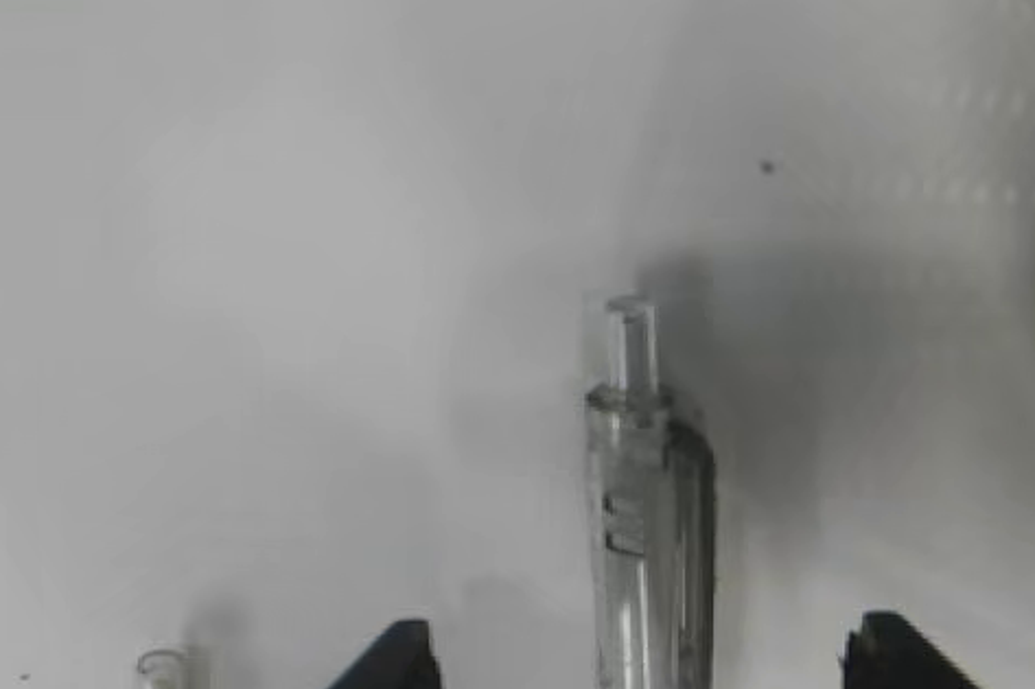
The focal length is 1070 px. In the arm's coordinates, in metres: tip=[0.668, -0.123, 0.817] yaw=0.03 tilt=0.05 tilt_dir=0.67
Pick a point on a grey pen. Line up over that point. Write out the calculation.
Grey pen: at (648, 659)
Spot straight below the gripper: (632, 592)
Error right in the picture: about 0.002 m
Error up in the picture: about -0.009 m
Picture right, in the arm's axes = (cos(yaw), sin(yaw)) = (cos(0.03), sin(0.03)) = (1.000, 0.030)
Picture up, in the arm's axes = (-sin(yaw), cos(yaw)) = (-0.030, 1.000)
Move = error right * picture right + error up * picture up = 0.002 * (1.000, 0.030) + (-0.009) * (-0.030, 1.000) = (0.002, -0.009) m
New position = tip + move = (0.668, -0.123) + (0.002, -0.009) = (0.670, -0.132) m
Distance to move = sqrt(0.002^2 + (-0.009)^2) = 0.009 m
Lined up before the move (within 0.02 m)? 0.009 < 0.02, so yes
